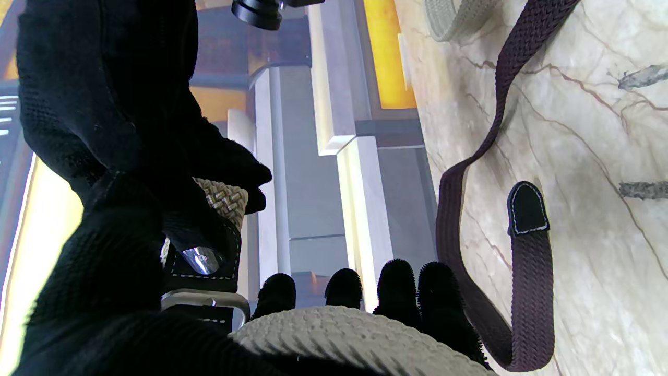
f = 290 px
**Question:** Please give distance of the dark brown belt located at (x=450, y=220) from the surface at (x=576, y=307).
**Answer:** 7.1 in.

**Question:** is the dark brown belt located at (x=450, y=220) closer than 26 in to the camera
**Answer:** Yes.

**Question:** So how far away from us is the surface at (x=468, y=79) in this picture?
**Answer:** 12.1 in.

